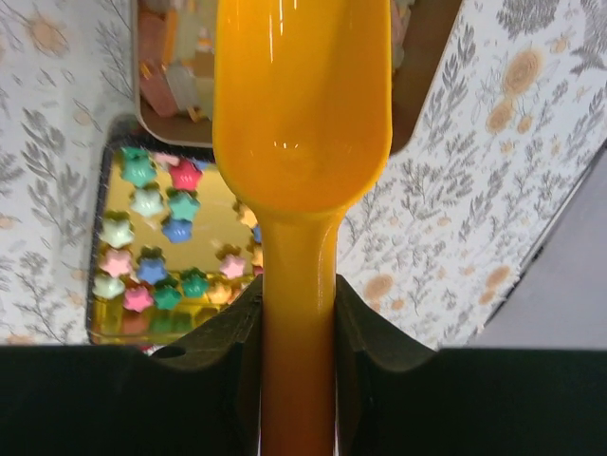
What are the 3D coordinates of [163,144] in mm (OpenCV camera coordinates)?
(-82, -51, 217)

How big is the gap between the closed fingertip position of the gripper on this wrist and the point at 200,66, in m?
0.167

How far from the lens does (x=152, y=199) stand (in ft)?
0.898

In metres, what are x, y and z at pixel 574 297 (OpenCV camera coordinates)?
(0.378, 0.091, 0.515)

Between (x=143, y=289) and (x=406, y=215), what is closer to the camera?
(x=143, y=289)

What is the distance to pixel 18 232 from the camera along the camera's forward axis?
0.270 m

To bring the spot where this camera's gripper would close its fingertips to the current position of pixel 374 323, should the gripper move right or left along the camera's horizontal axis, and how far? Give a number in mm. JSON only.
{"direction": "right", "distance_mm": 19}

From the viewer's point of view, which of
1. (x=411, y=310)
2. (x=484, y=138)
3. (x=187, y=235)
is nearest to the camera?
(x=187, y=235)

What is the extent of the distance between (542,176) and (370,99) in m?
0.420

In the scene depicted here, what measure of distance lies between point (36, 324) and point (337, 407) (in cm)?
32.5

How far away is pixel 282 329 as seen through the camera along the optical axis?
105mm

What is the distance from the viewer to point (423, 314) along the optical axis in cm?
51.8

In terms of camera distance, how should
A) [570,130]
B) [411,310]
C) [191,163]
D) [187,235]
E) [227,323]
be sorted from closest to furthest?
1. [227,323]
2. [191,163]
3. [187,235]
4. [570,130]
5. [411,310]

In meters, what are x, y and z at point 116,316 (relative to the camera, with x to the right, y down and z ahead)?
(-0.160, 0.072, 0.316)

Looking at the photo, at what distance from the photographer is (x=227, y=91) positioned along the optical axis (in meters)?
0.103

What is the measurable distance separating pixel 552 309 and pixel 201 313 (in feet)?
1.639

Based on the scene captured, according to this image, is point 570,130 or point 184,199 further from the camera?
point 570,130

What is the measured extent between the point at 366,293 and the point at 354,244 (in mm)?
84

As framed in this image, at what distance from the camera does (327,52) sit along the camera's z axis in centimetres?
10.5

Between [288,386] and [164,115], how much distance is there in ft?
0.675

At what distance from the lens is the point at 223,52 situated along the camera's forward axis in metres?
0.102

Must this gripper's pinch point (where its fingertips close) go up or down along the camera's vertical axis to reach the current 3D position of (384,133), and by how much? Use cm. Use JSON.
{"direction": "up", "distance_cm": 4.7}

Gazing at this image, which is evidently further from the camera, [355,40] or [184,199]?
[184,199]

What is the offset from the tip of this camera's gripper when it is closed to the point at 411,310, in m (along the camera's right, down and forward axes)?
(0.145, 0.085, 0.350)

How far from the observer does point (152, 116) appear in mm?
235

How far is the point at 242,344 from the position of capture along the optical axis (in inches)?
3.08

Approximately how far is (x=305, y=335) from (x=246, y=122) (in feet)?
0.205
